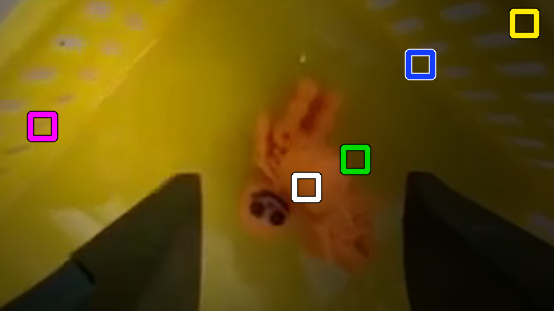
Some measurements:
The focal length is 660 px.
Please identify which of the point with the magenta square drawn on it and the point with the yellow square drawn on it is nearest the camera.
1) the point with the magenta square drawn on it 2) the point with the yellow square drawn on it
2
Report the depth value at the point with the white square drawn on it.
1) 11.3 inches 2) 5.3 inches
2
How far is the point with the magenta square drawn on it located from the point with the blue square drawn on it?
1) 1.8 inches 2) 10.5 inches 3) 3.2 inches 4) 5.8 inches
3
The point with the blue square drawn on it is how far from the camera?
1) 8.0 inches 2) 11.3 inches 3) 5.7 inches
3
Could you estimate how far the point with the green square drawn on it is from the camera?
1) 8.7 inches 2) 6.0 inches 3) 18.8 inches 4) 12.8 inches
2
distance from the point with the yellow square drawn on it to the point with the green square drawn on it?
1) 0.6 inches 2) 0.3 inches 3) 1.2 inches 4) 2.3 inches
4
